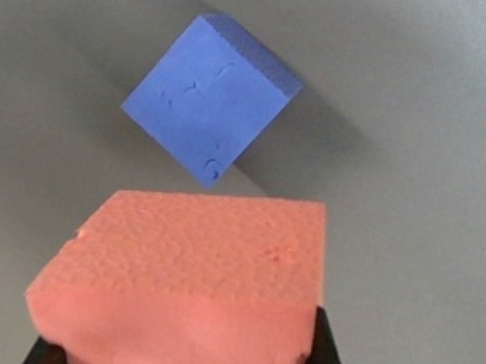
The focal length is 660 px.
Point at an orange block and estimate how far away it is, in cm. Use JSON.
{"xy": [182, 298], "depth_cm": 12.7}
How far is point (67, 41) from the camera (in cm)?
39.4
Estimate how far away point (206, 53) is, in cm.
31.6
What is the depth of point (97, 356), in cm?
13.3
